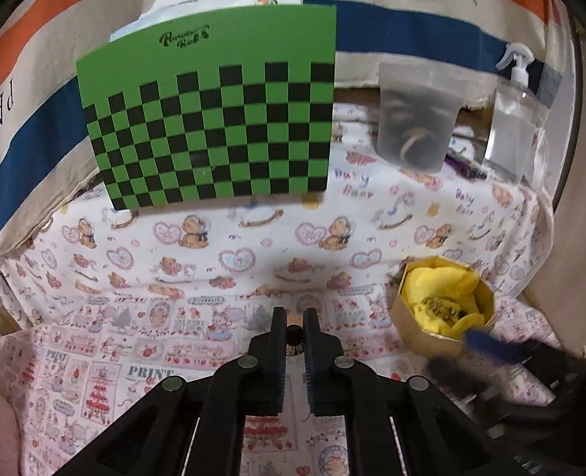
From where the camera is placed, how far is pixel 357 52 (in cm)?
20.5

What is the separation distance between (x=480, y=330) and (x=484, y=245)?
0.566 ft

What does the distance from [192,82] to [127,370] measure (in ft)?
0.852

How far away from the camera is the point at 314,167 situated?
0.532 feet

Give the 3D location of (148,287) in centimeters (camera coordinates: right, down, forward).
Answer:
(-17.1, 5.6, 24.9)

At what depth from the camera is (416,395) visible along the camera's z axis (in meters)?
0.055

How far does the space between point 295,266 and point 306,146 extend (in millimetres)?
129

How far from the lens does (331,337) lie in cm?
9.4

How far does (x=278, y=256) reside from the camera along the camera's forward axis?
234 millimetres

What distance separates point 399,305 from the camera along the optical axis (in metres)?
0.226

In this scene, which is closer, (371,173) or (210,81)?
(210,81)

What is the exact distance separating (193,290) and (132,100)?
21.0 cm

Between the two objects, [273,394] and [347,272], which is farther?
[347,272]

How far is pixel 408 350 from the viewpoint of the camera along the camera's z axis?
21.2cm

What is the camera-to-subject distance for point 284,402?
6.93 inches

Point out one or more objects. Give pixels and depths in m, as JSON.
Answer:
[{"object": "green-and-black checkered box", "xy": [213, 120], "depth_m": 0.133}, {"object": "pink-and-white teddy-bear cloth", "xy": [133, 264], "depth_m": 0.220}]

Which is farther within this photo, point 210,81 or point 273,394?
point 210,81

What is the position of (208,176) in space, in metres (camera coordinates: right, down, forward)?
(-0.058, -0.043, 0.158)
